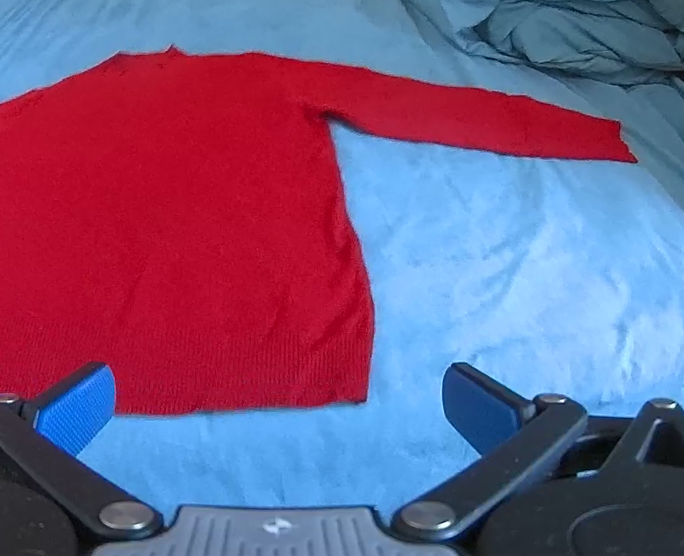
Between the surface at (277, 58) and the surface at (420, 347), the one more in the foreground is the surface at (420, 347).
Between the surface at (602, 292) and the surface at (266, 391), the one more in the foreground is the surface at (266, 391).
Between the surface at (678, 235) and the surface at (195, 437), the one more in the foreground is the surface at (195, 437).
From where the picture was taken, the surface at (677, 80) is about 73.0 centimetres away.
